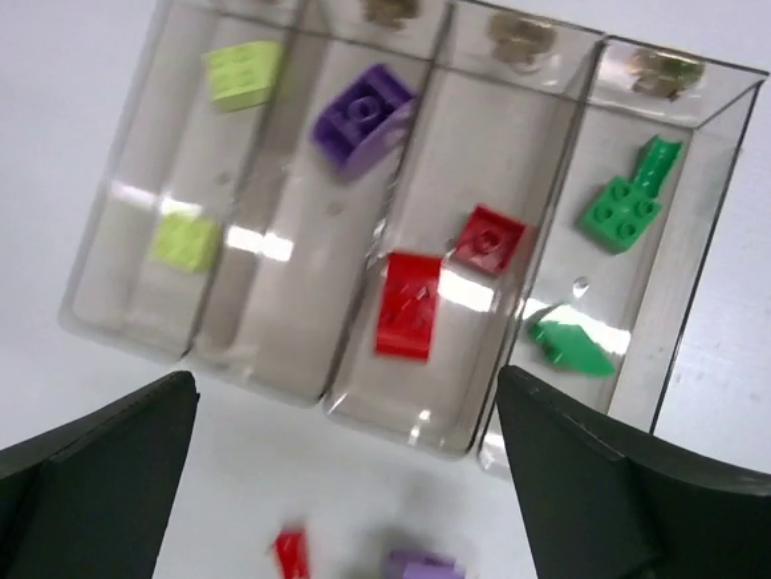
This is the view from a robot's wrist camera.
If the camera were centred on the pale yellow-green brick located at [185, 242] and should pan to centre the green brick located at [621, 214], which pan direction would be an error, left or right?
left
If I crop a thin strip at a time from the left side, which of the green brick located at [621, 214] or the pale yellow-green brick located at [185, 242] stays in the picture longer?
the green brick
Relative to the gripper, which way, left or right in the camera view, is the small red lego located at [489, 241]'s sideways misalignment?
right
